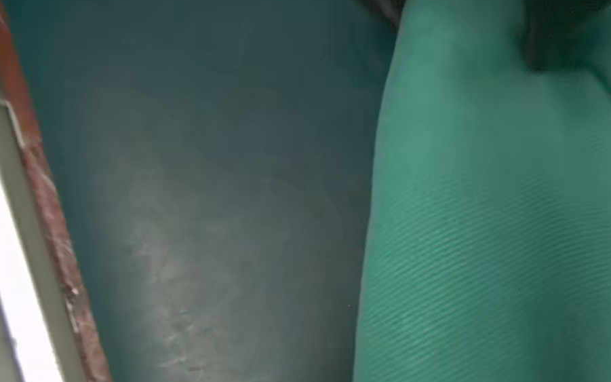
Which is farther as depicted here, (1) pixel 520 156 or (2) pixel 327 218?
(2) pixel 327 218

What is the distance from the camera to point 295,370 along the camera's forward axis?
0.157 metres

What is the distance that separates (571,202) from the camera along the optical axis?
108mm

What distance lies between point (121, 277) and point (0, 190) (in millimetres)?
44

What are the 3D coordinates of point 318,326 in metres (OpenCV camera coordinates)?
(0.005, 0.044, 0.159)

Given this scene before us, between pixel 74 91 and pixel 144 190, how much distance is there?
3.8 centimetres

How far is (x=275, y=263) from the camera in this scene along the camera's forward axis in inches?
6.47

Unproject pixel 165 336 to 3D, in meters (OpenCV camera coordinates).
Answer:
(-0.043, 0.045, 0.164)

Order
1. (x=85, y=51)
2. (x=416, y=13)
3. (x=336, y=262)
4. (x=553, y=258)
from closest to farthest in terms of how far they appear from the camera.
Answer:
(x=553, y=258), (x=416, y=13), (x=336, y=262), (x=85, y=51)

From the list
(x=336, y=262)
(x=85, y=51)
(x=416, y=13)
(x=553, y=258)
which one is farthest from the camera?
(x=85, y=51)

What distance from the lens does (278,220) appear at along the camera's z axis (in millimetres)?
167

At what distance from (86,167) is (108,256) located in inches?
1.11

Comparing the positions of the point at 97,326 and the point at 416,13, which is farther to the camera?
the point at 97,326

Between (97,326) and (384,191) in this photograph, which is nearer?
(384,191)

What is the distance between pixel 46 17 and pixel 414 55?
0.131m

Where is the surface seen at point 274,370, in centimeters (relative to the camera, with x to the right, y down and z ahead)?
(-0.9, 5.6, 15.8)

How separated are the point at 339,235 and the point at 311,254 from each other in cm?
1.1

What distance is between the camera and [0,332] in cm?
17.0

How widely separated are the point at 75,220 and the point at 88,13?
0.065 meters

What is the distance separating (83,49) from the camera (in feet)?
0.601

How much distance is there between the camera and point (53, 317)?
170 mm

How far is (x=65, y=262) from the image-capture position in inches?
6.79

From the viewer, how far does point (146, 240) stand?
0.170 meters
